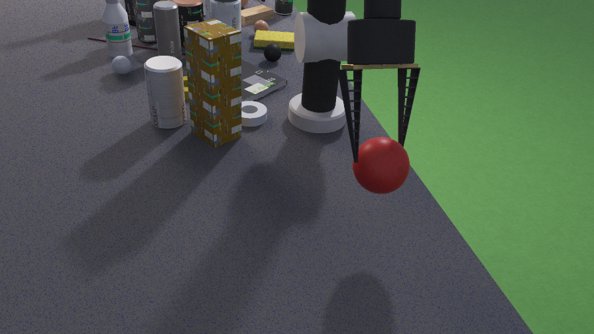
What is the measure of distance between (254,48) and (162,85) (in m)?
0.435

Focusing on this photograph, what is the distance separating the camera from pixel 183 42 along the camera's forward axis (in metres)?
1.219

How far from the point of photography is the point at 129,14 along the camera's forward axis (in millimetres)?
1311

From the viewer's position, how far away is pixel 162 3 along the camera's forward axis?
1.088m

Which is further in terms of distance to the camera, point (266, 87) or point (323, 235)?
point (266, 87)

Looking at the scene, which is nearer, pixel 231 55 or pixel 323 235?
pixel 323 235

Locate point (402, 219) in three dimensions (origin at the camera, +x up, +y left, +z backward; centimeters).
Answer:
(-8.1, -16.3, -76.1)

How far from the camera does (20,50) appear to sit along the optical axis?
1164 mm

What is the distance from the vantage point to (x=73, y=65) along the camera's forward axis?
111.7 centimetres

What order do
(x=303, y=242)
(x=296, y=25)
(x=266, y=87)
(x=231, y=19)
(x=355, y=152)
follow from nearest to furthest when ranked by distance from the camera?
(x=355, y=152) < (x=303, y=242) < (x=296, y=25) < (x=266, y=87) < (x=231, y=19)

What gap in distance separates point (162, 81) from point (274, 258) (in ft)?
1.270

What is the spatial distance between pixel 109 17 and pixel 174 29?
5.92 inches

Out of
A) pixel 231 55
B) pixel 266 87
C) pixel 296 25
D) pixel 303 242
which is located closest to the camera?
pixel 303 242

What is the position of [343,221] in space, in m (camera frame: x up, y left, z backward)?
(-0.082, -0.071, -0.750)

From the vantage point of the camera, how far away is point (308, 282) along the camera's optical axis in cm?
64.9

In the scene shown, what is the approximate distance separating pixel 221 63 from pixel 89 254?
1.159 feet

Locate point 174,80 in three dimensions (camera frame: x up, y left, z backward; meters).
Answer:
(0.152, 0.216, -0.871)

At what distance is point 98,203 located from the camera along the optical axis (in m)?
0.748

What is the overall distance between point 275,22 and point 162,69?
63.3 cm

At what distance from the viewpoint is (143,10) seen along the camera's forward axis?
118.6 cm

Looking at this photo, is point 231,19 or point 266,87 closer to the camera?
point 266,87

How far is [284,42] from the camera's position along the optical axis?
4.067 feet

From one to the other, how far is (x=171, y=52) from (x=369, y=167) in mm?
665
